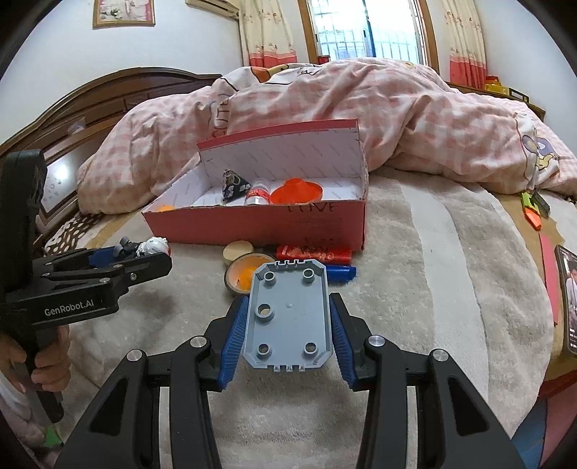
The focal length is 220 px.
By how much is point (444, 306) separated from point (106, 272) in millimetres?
233

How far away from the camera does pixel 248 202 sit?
242 millimetres

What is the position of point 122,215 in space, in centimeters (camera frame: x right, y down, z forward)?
(-39.5, -6.4, 41.7)

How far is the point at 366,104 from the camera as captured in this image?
265 mm

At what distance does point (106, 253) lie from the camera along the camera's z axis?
0.158m

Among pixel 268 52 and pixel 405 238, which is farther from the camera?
pixel 268 52

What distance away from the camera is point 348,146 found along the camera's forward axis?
0.281 meters

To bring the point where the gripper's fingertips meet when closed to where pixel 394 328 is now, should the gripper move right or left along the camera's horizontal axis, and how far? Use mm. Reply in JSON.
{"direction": "right", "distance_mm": 71}

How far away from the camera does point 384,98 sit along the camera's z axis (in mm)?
256

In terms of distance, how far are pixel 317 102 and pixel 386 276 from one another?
0.275m

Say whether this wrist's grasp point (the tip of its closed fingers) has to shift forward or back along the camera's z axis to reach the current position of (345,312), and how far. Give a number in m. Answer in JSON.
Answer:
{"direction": "back", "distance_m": 0.034}

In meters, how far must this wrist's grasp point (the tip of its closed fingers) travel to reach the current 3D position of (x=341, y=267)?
0.063

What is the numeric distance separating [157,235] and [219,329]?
0.244 meters

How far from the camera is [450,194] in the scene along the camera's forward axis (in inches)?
9.92

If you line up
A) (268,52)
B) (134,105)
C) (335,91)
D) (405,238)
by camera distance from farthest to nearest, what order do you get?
1. (268,52)
2. (134,105)
3. (335,91)
4. (405,238)

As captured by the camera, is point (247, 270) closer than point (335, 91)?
Yes

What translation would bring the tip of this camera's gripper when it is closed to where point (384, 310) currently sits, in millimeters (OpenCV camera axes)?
(68, 12, 15)

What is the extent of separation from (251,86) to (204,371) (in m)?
0.443

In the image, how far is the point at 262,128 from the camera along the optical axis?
29.6 cm

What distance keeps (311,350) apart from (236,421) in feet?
0.228

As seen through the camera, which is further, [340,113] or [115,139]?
[115,139]

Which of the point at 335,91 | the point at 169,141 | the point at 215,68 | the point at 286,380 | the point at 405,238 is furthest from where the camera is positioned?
the point at 215,68

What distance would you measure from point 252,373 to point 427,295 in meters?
0.140

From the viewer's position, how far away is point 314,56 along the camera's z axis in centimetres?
193.6

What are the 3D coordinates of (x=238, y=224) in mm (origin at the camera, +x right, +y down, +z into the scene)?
(-49, -17, 210)

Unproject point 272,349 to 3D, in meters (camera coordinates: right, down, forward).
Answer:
(-0.008, 0.053, 0.101)

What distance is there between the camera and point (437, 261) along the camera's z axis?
0.166 metres
